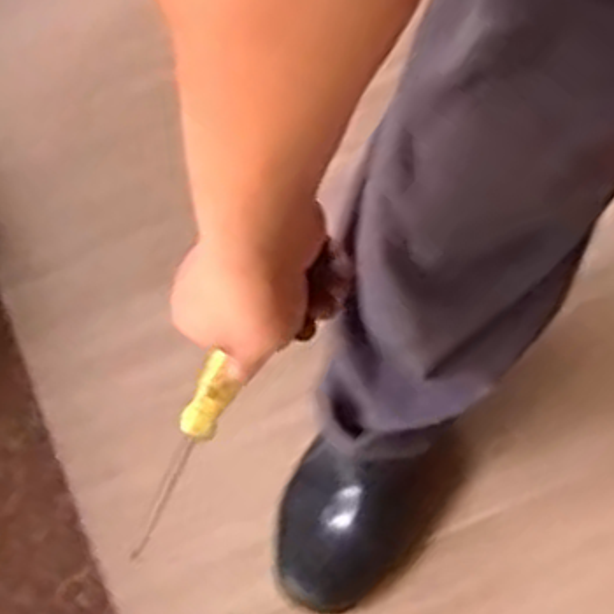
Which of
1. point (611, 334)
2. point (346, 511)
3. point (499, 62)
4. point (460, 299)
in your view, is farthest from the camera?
point (611, 334)

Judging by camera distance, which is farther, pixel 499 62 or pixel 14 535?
pixel 14 535

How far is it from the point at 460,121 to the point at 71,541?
1.948ft

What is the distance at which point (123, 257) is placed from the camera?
3.895 ft

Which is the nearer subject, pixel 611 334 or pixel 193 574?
pixel 193 574

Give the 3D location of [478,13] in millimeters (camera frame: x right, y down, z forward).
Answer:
(82, -141, 585)

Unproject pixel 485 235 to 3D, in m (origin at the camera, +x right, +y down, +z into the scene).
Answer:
(0.104, -0.041, 0.710)

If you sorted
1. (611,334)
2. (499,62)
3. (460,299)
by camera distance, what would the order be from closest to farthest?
(499,62) < (460,299) < (611,334)

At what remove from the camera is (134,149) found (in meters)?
1.246

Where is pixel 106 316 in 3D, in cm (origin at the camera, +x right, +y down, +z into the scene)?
(-19.3, 0.9, 115.3)

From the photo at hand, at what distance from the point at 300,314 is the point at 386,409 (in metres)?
0.330

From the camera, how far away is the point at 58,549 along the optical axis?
105.7cm

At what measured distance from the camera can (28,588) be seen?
1.041 meters

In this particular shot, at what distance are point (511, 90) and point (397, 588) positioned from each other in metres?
0.557

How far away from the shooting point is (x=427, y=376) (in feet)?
2.718

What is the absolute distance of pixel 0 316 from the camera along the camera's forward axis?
1.148 m

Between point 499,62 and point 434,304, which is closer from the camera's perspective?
point 499,62

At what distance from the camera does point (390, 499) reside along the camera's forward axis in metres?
1.024

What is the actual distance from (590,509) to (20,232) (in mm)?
606

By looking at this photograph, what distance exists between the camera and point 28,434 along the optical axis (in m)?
1.104

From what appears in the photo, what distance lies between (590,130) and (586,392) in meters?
0.555

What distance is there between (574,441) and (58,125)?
0.609 m

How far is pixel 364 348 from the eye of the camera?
0.865 m
